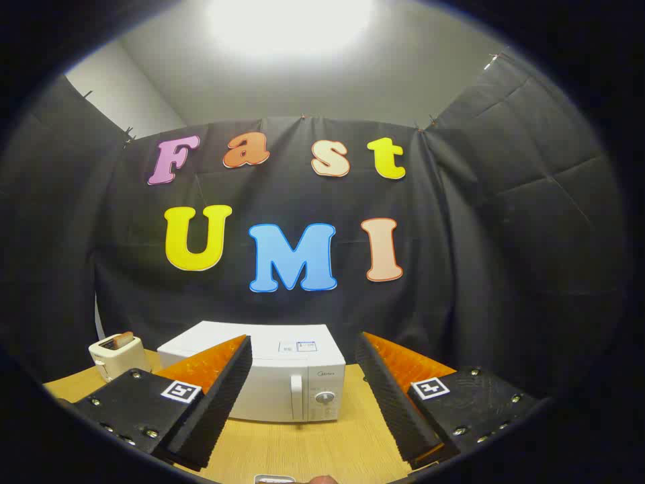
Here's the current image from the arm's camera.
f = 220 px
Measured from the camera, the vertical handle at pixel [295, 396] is 12.1 in away.
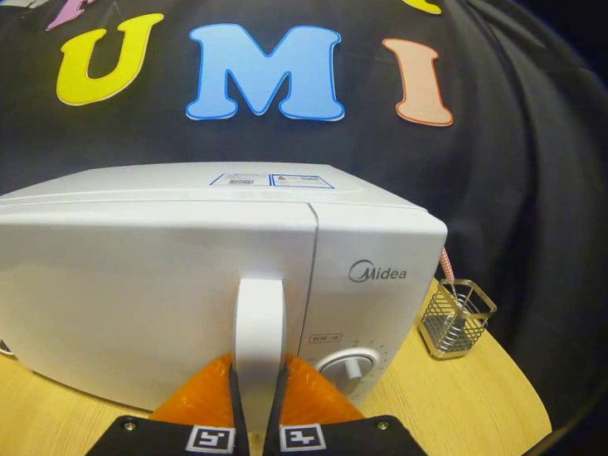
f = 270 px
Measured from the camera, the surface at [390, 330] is 5.7 in away.
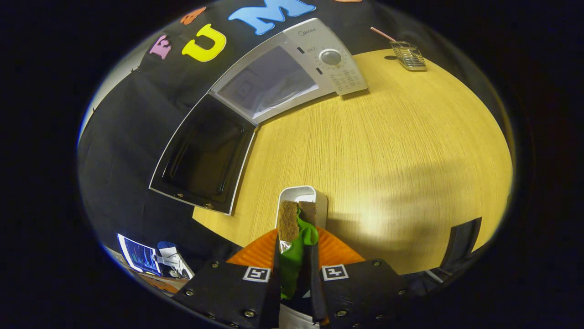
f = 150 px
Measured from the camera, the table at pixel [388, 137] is 8.7 in away.
